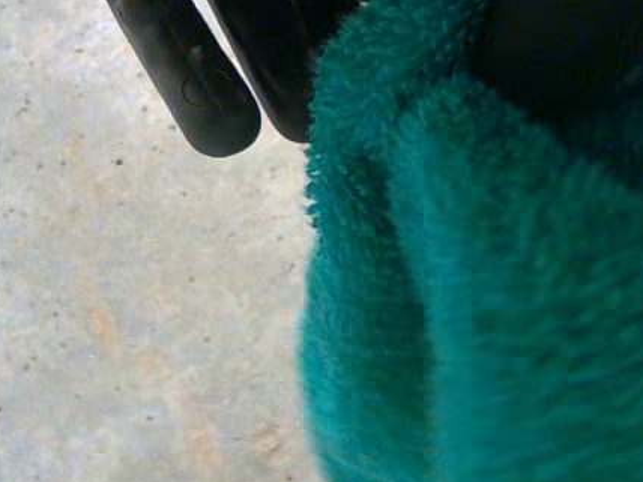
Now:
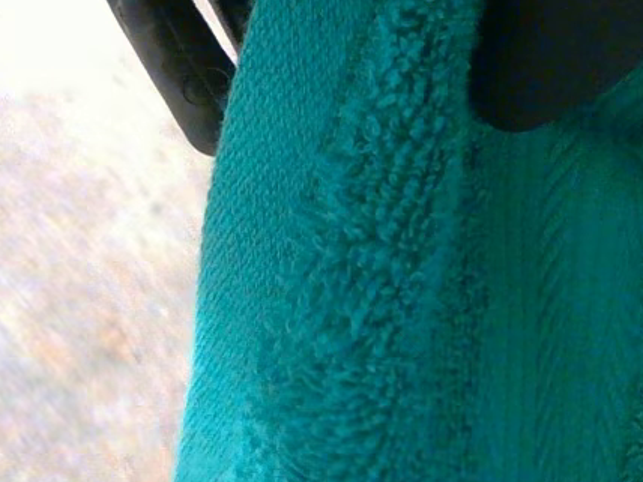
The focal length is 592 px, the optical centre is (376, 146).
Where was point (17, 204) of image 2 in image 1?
[204, 274]
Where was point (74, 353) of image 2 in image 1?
[225, 453]
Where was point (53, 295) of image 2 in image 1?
[218, 379]
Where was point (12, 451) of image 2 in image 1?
out of view
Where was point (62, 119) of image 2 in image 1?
[262, 192]
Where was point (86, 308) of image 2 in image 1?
[247, 403]
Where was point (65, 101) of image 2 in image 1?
[269, 174]
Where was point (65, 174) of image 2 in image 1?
[254, 250]
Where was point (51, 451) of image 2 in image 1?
out of view
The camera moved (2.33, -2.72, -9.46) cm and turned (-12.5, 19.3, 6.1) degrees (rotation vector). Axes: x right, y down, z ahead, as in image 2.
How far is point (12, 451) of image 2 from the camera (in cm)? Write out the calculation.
In image 1: out of view, so can't triangulate
Depth by eye ≈ 56.4 cm
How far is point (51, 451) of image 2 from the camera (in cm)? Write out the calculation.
In image 1: out of view, so can't triangulate
Depth by eye ≈ 57.2 cm
